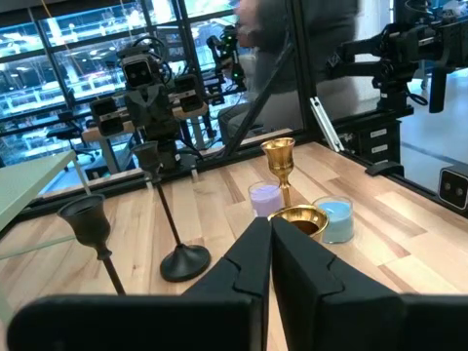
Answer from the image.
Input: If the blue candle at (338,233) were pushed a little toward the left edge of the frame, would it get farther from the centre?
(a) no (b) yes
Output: a
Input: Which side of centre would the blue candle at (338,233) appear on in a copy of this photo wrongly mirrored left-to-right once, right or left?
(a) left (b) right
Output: a
